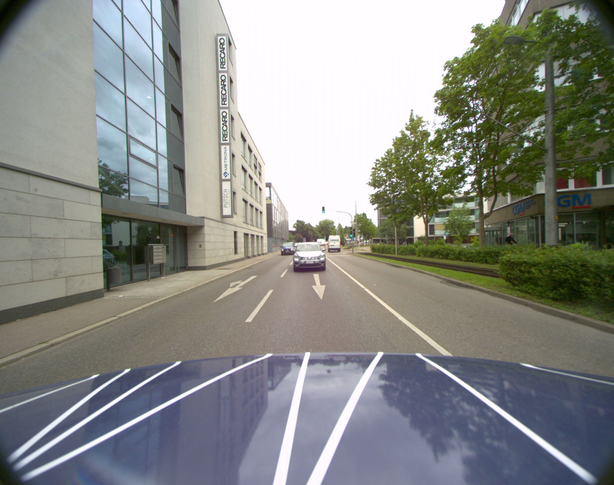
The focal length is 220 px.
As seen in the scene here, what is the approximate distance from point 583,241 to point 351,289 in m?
17.4

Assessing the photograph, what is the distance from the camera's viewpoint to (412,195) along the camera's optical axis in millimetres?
21592

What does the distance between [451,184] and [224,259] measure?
17.7 meters

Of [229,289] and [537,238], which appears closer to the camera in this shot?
[229,289]

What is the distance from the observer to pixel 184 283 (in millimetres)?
9756

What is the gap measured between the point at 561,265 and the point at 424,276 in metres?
5.66

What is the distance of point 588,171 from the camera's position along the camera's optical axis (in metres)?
8.28

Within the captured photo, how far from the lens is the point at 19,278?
4707 millimetres

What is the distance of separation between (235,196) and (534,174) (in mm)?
20422

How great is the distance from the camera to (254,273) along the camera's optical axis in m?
12.8

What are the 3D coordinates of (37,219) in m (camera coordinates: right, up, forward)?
(-6.32, 0.60, 5.04)

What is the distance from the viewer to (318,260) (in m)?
12.4

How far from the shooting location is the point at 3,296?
443 centimetres

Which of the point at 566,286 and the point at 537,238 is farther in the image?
the point at 537,238

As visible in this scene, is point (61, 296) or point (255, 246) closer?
point (61, 296)

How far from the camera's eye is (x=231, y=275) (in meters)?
12.0

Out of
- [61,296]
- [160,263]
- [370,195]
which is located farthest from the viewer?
[370,195]

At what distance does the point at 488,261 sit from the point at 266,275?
41.2 feet

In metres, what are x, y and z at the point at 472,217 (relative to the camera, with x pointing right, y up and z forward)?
(33.40, 5.66, 43.70)

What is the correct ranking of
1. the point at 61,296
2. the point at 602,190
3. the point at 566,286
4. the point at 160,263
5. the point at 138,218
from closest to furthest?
the point at 566,286 → the point at 61,296 → the point at 138,218 → the point at 160,263 → the point at 602,190

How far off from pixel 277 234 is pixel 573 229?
3996 cm

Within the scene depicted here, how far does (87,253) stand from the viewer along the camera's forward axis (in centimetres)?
616

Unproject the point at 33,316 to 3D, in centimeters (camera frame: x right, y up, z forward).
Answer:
(-628, -165, 493)
